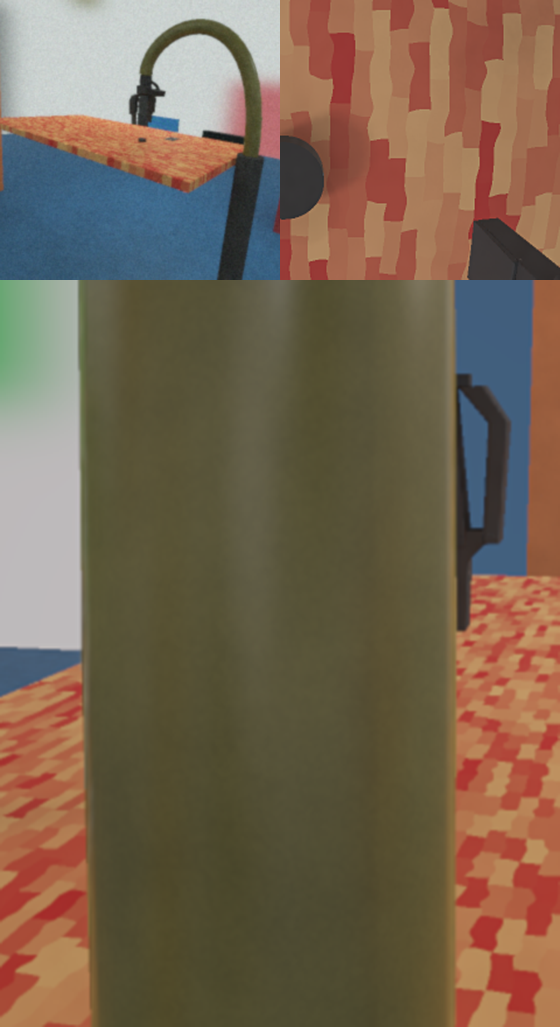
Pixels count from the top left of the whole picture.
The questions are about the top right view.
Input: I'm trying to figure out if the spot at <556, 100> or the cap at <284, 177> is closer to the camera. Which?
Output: Should be the cap at <284, 177>.
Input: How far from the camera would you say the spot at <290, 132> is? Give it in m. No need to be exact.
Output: It's roughly 0.19 m from the lens.
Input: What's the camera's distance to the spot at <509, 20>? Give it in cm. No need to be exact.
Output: Looks like 21 cm.
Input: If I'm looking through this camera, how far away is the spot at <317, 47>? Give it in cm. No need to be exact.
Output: Roughly 19 cm.
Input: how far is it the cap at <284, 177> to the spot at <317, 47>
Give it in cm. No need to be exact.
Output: Best guess: 6 cm.
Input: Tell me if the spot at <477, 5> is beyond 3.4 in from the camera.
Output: Yes
